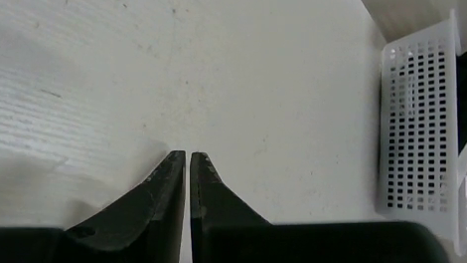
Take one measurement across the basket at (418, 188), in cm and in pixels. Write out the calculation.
True size ≈ 10.1 cm
Edges: (381, 133), (456, 133)
Apparent size = 456 - 381 = 75 px
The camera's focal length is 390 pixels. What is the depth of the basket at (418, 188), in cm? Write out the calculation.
Distance from the camera = focal length × true size / apparent size = 390 × 10.1 / 75 = 52.5 cm
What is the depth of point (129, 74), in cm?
20.5
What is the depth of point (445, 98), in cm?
52.9
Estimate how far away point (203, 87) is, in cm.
25.5
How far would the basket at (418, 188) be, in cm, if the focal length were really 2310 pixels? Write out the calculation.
Distance from the camera = focal length × true size / apparent size = 2310 × 10.1 / 75 = 311.1 cm
